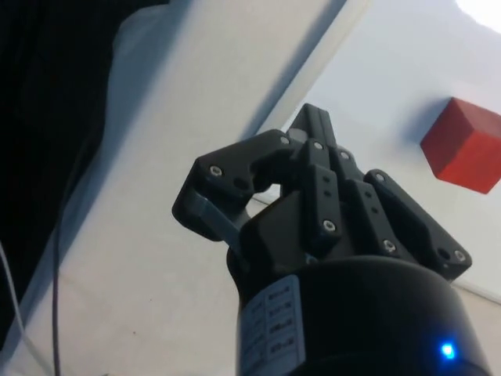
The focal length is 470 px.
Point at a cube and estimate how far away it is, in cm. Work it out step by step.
Location: (466, 146)
Edge pixels: (453, 183), (478, 106)
Apparent size = √((478 - 453)² + (183 - 106)²) = 81 px
True size ≈ 6.5 cm
Distance = focal length · true size / apparent size = 470 · 6.5 / 81 = 37.7 cm
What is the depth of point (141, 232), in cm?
49.3
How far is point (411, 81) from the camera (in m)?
0.38
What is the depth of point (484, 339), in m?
0.61
